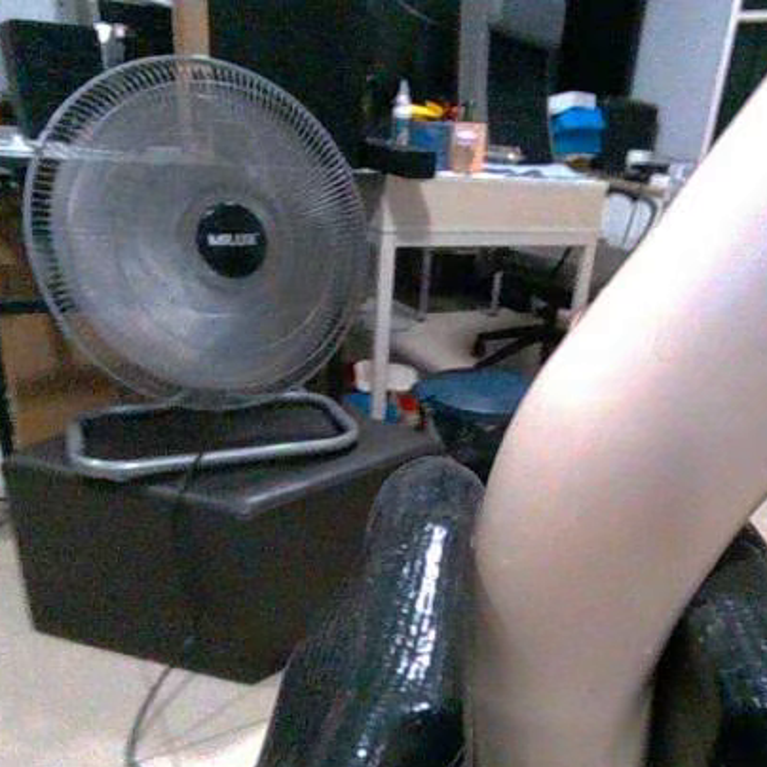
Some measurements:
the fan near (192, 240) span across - 0.406 m
